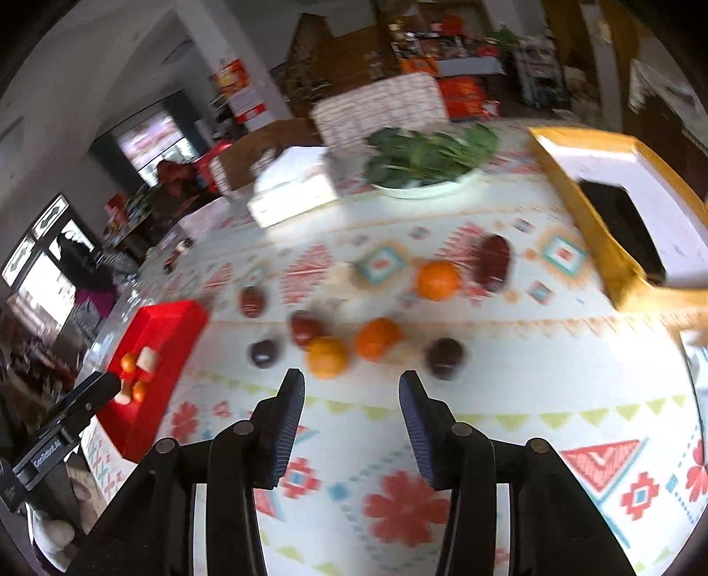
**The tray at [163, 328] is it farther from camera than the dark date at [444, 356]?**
Yes.

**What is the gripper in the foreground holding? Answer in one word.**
Nothing

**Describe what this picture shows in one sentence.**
A black two-fingered gripper reaches over a patterned tablecloth scattered with small orange fruits and dark reddish-brown items, with a red box on the left, a plate of green leaves at the back and a yellow-rimmed tray holding a black object on the right.

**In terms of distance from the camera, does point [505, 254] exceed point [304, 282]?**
No.

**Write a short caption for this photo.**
Robot gripper above a patterned table

